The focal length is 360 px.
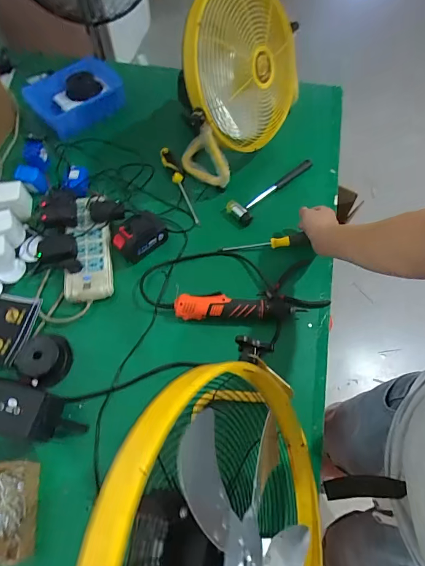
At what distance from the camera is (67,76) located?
3.613ft

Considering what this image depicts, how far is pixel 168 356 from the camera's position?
27.49 inches

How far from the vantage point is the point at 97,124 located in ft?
3.473

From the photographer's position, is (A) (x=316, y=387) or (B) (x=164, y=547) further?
(A) (x=316, y=387)

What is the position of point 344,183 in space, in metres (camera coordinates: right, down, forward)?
(0.681, -0.516, 1.851)

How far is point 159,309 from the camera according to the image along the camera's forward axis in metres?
0.746

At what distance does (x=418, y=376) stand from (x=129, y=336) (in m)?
0.519

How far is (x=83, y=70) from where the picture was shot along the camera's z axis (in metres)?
1.082

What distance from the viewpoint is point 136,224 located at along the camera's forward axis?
77.6 cm

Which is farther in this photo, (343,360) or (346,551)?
(343,360)

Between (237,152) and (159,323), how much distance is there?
475mm

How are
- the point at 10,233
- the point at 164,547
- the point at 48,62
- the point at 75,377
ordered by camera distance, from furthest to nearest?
the point at 48,62, the point at 10,233, the point at 75,377, the point at 164,547

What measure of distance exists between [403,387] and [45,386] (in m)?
0.620

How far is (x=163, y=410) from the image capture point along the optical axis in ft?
1.042

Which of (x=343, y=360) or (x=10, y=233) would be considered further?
(x=343, y=360)

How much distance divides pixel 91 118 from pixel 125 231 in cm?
48.0

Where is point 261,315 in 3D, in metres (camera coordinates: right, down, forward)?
(0.098, 0.066, 0.717)

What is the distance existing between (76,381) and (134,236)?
12.50 inches

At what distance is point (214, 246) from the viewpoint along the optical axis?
0.824 meters

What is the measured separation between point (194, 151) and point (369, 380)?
1059mm

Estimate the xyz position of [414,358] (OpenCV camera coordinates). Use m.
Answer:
(0.788, 0.294, 1.398)

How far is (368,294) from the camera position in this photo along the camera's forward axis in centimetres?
157.7

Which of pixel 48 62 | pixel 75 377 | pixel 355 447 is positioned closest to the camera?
pixel 355 447
